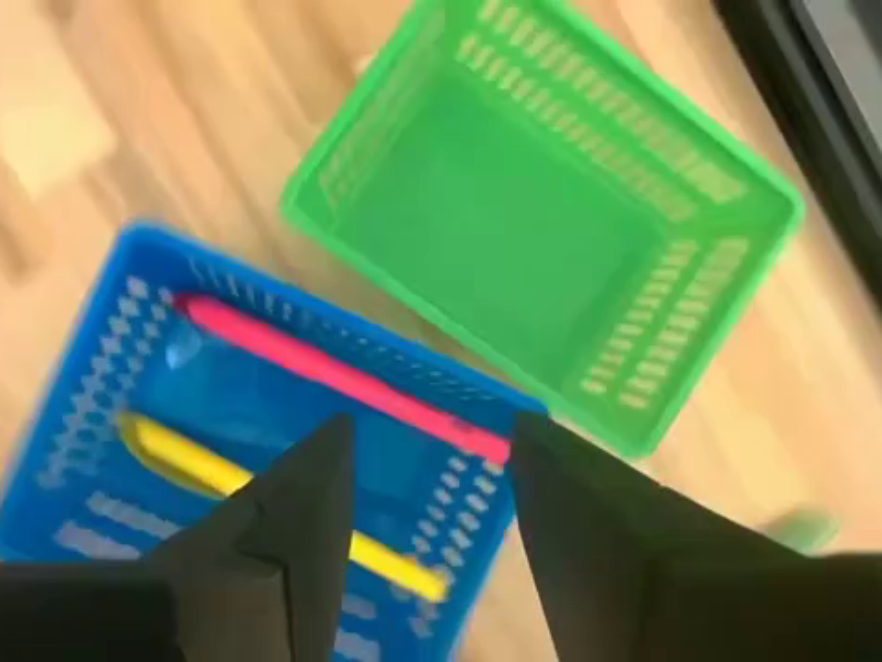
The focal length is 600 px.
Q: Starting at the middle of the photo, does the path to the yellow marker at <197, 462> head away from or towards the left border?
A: towards
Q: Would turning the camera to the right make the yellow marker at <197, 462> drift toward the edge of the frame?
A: yes
